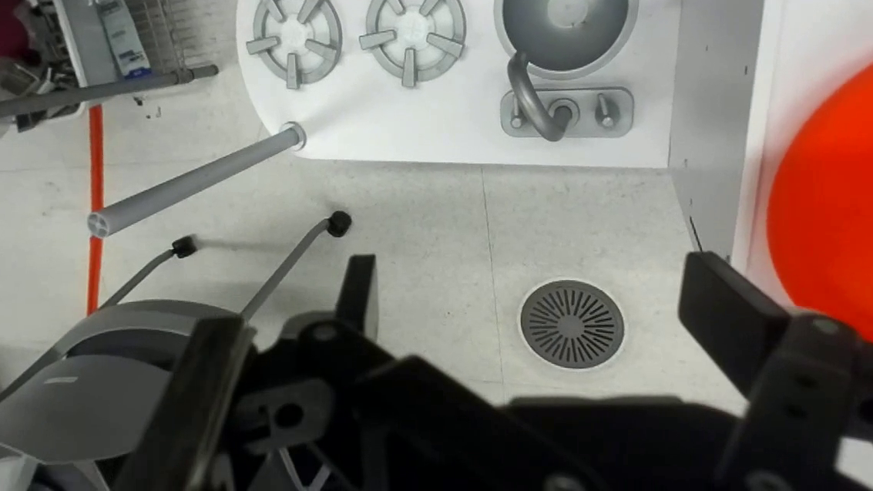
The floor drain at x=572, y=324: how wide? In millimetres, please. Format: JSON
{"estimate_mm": 232}
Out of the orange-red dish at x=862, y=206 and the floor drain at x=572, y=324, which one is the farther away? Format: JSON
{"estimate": "floor drain"}
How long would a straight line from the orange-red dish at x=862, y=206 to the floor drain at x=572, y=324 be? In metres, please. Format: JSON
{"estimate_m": 1.050}
